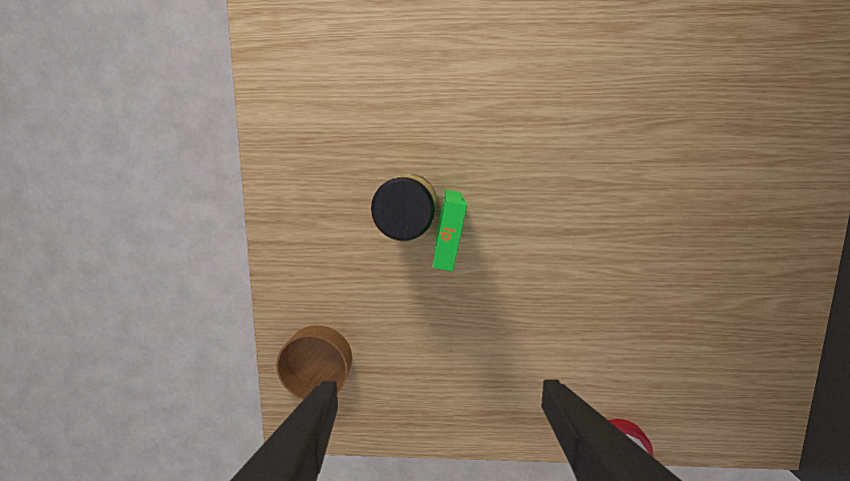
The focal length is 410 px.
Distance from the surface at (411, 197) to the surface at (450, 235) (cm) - 5.9 centimetres
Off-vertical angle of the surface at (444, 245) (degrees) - 90°
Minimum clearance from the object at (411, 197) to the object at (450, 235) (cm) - 0.8 centimetres
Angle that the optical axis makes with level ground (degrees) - 79°
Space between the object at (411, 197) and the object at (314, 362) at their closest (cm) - 18.0 centimetres
